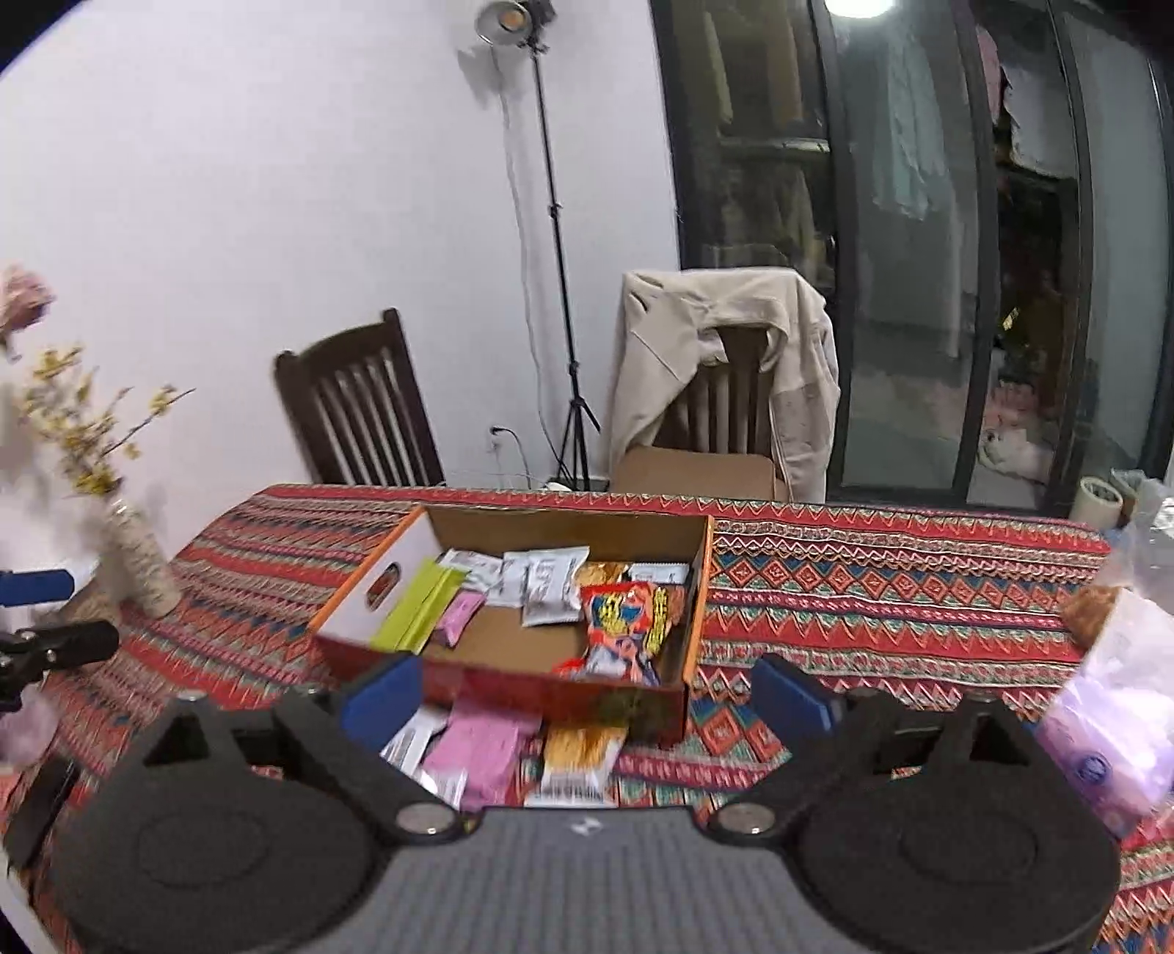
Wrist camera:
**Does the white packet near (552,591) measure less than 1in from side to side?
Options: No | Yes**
No

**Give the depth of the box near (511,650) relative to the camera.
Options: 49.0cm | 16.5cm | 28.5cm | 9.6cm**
49.0cm

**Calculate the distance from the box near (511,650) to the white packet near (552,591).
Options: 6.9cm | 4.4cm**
6.9cm

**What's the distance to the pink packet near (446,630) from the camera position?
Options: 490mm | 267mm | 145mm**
490mm

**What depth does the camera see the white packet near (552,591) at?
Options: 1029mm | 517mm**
517mm

